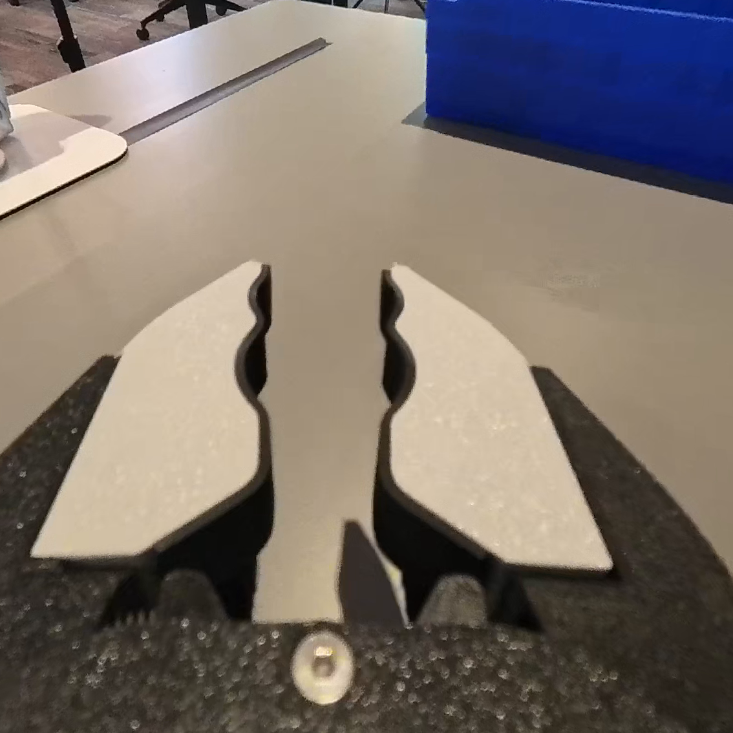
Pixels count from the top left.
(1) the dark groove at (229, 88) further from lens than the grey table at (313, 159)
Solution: yes
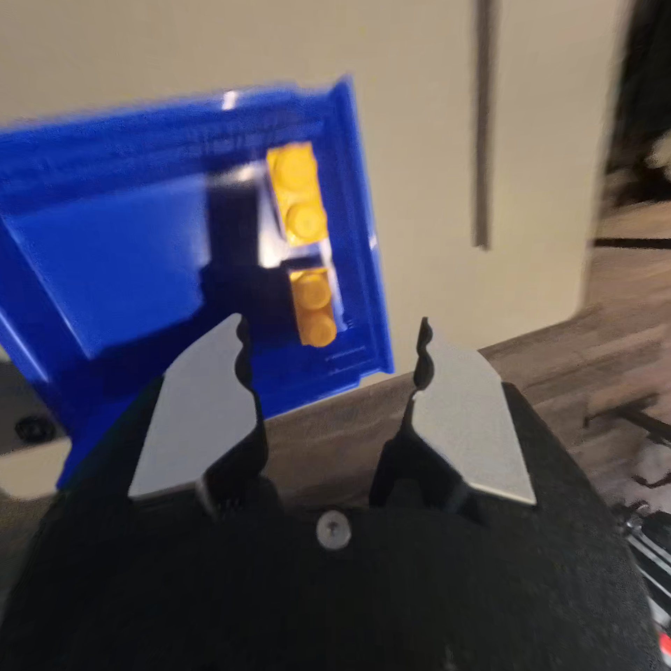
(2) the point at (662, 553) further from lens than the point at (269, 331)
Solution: yes
